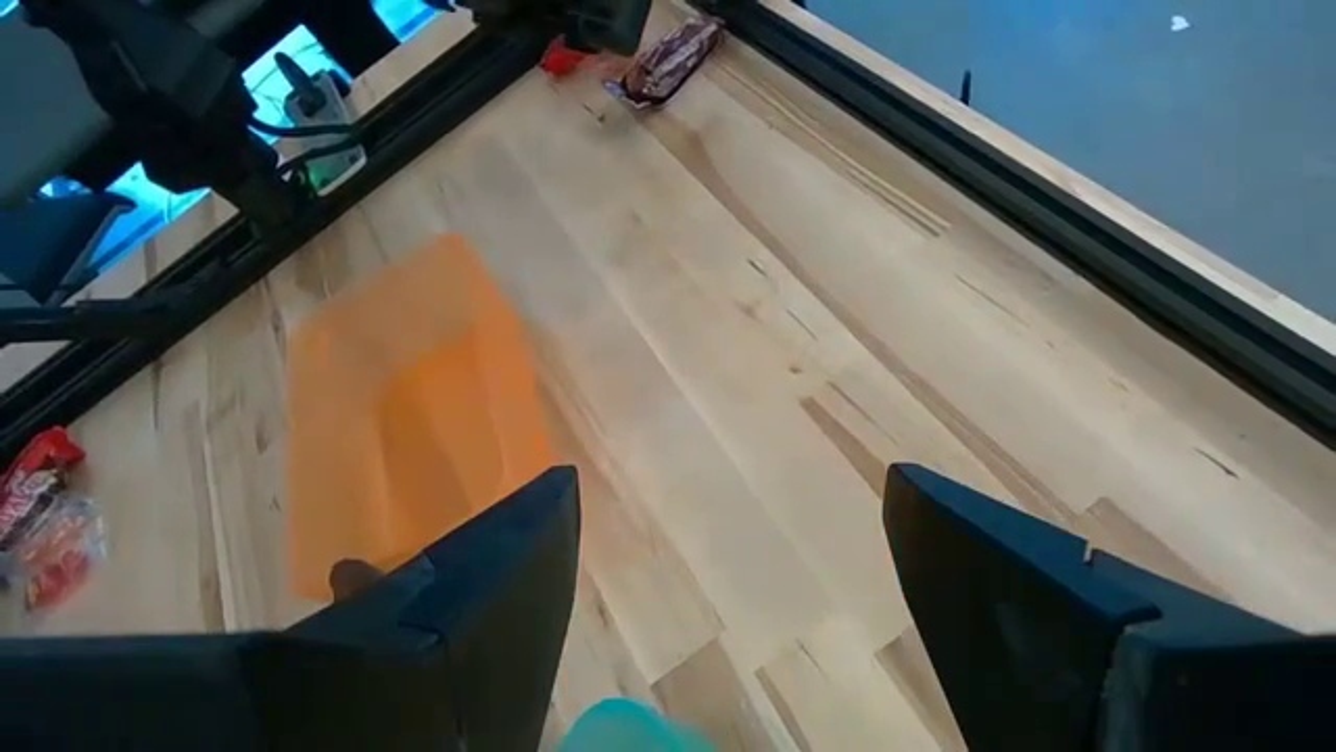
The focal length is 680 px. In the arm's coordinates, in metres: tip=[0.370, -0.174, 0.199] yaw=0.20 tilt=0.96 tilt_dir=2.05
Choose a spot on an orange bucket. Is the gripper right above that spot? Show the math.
Orange bucket: at (420, 441)
Going straight down, the gripper lands at: (889, 673)
Gap right in the picture ≈ -0.262 m
Gap up in the picture ≈ 0.144 m
Picture right, in the arm's axes = (cos(yaw), sin(yaw)) = (cos(0.20), sin(0.20)) = (0.980, 0.199)
Picture up, in the arm's axes = (-sin(yaw), cos(yaw)) = (-0.199, 0.980)
Move = gap right × picture right + gap up × picture up = -0.262 × (0.980, 0.199) + 0.144 × (-0.199, 0.980) = (-0.285, 0.089) m
Goal = tip + move = (0.370, -0.174) + (-0.285, 0.089) = (0.085, -0.085) m
Length of the move = √((-0.285)² + 0.089²) = 0.299 m
Lined up (within 0.02 m)? 0.299 ≥ 0.02, so no
